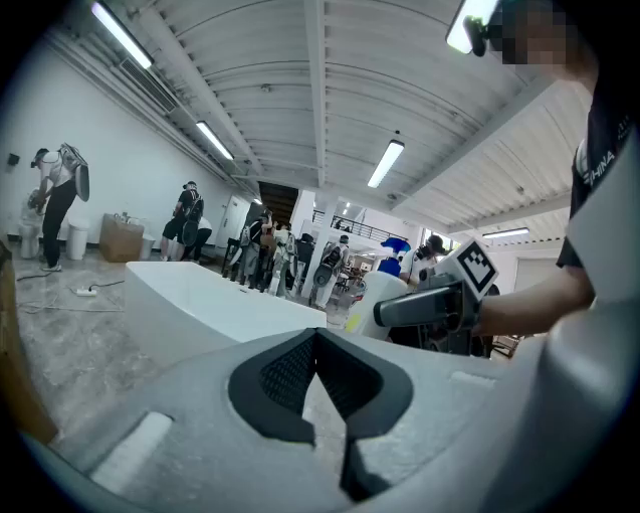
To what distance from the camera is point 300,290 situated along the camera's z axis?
12.548 ft

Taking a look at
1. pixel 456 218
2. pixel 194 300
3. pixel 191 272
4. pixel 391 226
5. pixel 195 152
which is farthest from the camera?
pixel 391 226

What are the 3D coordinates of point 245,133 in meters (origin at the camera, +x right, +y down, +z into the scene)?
(-1.457, -2.421, 2.303)

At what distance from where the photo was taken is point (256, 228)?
2928 mm

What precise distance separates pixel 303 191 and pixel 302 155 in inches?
53.14

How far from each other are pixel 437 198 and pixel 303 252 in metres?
3.467

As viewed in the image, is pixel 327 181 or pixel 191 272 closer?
pixel 191 272

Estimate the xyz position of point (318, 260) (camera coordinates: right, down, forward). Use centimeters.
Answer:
(-2.6, 8.7, 372.0)

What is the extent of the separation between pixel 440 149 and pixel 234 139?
11.583 feet

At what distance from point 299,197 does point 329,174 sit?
43.99 inches

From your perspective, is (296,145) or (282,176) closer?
(296,145)

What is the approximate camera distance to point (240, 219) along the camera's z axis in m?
5.253

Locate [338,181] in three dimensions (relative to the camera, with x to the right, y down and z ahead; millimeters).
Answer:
(456, -1878, 3555)

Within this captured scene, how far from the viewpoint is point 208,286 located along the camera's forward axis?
101.9 centimetres

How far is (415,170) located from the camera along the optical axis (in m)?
2.221

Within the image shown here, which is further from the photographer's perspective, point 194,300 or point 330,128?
point 330,128

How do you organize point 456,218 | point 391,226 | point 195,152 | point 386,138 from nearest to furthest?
point 386,138 → point 195,152 → point 456,218 → point 391,226

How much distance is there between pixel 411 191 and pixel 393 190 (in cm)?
50.7

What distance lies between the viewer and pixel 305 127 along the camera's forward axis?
199.8cm

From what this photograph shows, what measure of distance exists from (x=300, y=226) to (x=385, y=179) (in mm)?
2748

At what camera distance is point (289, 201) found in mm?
4479

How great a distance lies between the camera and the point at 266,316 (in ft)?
2.959

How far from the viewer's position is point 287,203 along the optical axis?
4491 millimetres
